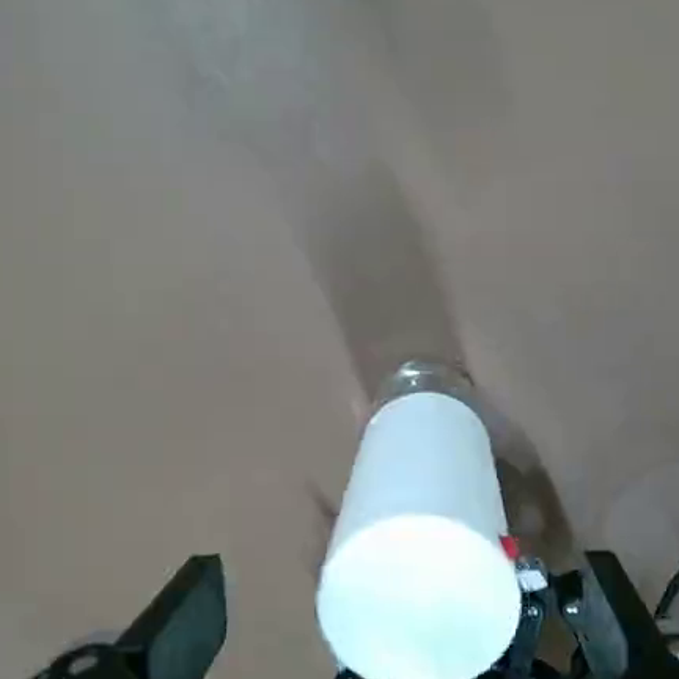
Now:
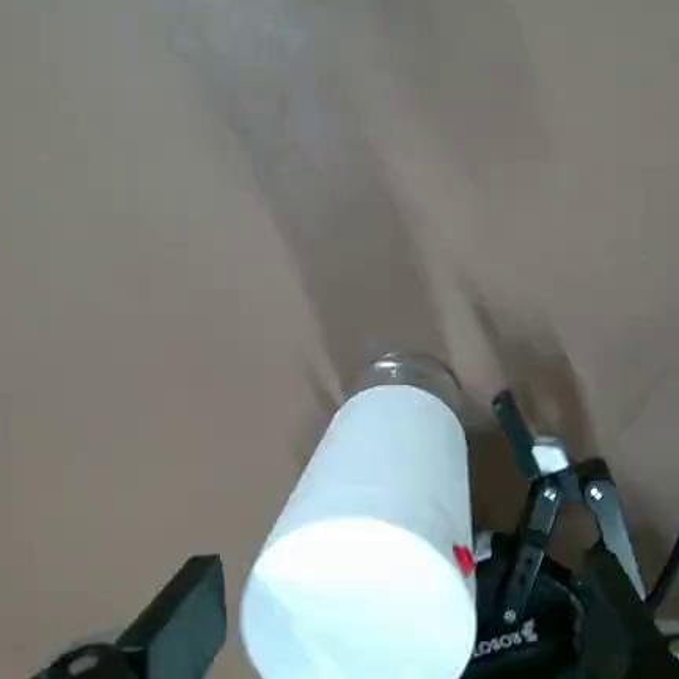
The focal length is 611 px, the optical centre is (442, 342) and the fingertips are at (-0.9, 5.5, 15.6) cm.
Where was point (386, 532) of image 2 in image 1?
[445, 528]
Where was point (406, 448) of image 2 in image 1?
[444, 449]
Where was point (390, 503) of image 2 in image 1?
[444, 501]
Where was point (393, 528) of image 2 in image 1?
[450, 523]
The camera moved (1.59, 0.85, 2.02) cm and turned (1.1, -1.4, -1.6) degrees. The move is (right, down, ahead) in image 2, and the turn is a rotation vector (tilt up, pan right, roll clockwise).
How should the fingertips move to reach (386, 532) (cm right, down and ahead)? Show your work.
In image 1: (445, 528)
Lens distortion: small
Without the rotation = (445, 528) rotated by (-1.1, 1.4, 1.6) degrees = (455, 541)
Disparity in x = 455 - 386 = 69 px
Pixels from centre = 455 - 442 = 13 px
Depth = (focal length * move right - pixels from centre * move ahead) / disparity = (611 * 1.59 - 13 * 2.02) / 69 = (971.49 - 26.26) / 69 = 945.23 / 69 = 13.7 cm
Right of the camera = (x - centre x) * depth / focal length = (386 - 442) * 13.7 / 611 = -1.3 cm
Down from the camera = (y - centre y) * depth / focal length = (532 - 342) * 13.7 / 611 = 4.3 cm
Offset = (right, down, depth) - fingertips = (-1.3, 4.3, 13.7) - (-0.9, 5.5, 15.6) = (-0.4, -1.2, -1.9) cm
Is that point where the fingertips would close? maybe
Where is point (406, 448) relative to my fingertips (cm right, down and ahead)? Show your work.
In image 1: (444, 449)
Lens distortion: small
Without the rotation = (444, 449) rotated by (-1.1, 1.4, 1.6) degrees = (456, 461)
Disparity in x = 456 - 406 = 50 px
Pixels from centre = 456 - 442 = 14 px
Depth = (focal length * move right - pixels from centre * move ahead) / disparity = (611 * 1.59 - 14 * 2.02) / 50 = (971.49 - 28.28) / 50 = 943.21 / 50 = 18.9 cm
Right of the camera = (x - centre x) * depth / focal length = (406 - 442) * 18.9 / 611 = -1.1 cm
Down from the camera = (y - centre y) * depth / focal length = (448 - 342) * 18.9 / 611 = 3.3 cm
Offset = (right, down, depth) - fingertips = (-1.1, 3.3, 18.9) - (-0.9, 5.5, 15.6) = (-0.2, -2.2, 3.3) cm
Is that point where the fingertips would close? no
